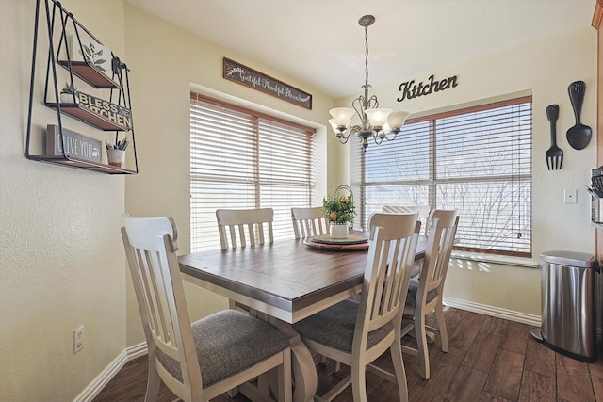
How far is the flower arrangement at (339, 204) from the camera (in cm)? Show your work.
Endpoints: (340, 185), (340, 223)
Actual size ~ 28.0 cm
Size in pixels = 223 - 185 = 38 px
Focal length ~ 280 px
Depth = focal length * actual size / size in pixels = 280 * 28.0 / 38 = 206.3 cm
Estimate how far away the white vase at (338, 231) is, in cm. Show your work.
Endpoints: (329, 231), (348, 231)
Actual size ~ 14.3 cm
Size in pixels = 348 - 329 = 19 px
Depth = focal length * actual size / size in pixels = 280 * 14.3 / 19 = 210.7 cm
